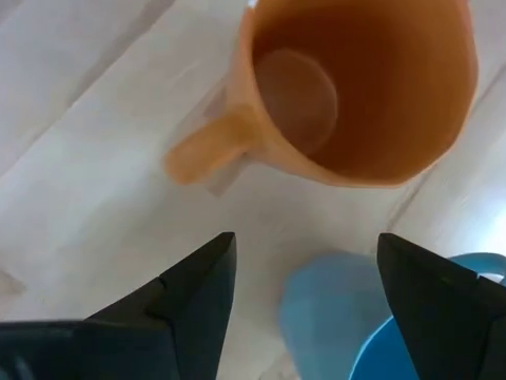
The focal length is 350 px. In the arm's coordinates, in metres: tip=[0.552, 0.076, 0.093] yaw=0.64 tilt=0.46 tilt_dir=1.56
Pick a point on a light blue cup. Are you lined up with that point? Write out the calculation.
Light blue cup: at (343, 338)
Going straight down, the gripper lands at: (254, 221)
Offset right in the image: about 0.016 m
Offset up in the image: about -0.037 m
Image right, in the arm's axes = (cos(yaw), sin(yaw)) = (cos(0.64), sin(0.64)) = (0.802, 0.597)
Image up, in the arm's axes = (-sin(yaw), cos(yaw)) = (-0.597, 0.802)
Move = offset right * image right + offset up * image up = 0.016 * (0.802, 0.597) + (-0.037) * (-0.597, 0.802) = (0.035, -0.020) m
New position = tip + move = (0.552, 0.076) + (0.035, -0.020) = (0.587, 0.056) m
Length of the move = sqrt(0.035^2 + (-0.020)^2) = 0.040 m
Lined up (within 0.02 m)? 0.040 >= 0.02, so no
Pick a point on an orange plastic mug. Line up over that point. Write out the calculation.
Orange plastic mug: at (392, 49)
Going straight down, the gripper lands at: (254, 221)
Offset right in the image: about 0.047 m
Offset up in the image: about 0.080 m
Image right, in the arm's axes = (cos(yaw), sin(yaw)) = (cos(0.64), sin(0.64)) = (0.802, 0.597)
Image up, in the arm's axes = (-sin(yaw), cos(yaw)) = (-0.597, 0.802)
Move = offset right * image right + offset up * image up = 0.047 * (0.802, 0.597) + 0.080 * (-0.597, 0.802) = (-0.010, 0.092) m
New position = tip + move = (0.552, 0.076) + (-0.010, 0.092) = (0.542, 0.168) m
Length of the move = sqrt((-0.010)^2 + 0.092^2) = 0.093 m
Lined up to begin with (within 0.02 m)? 0.093 >= 0.02, so no
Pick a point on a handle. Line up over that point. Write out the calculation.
Handle: at (224, 140)
Going straight down, the gripper lands at: (254, 221)
Offset right in the image: about -0.029 m
Offset up in the image: about 0.034 m
Image right, in the arm's axes = (cos(yaw), sin(yaw)) = (cos(0.64), sin(0.64)) = (0.802, 0.597)
Image up, in the arm's axes = (-sin(yaw), cos(yaw)) = (-0.597, 0.802)
Move = offset right * image right + offset up * image up = -0.029 * (0.802, 0.597) + 0.034 * (-0.597, 0.802) = (-0.044, 0.010) m
New position = tip + move = (0.552, 0.076) + (-0.044, 0.010) = (0.508, 0.086) m
Length of the move = sqrt((-0.044)^2 + 0.010^2) = 0.045 m
Lined up to begin with (within 0.02 m)? 0.045 >= 0.02, so no
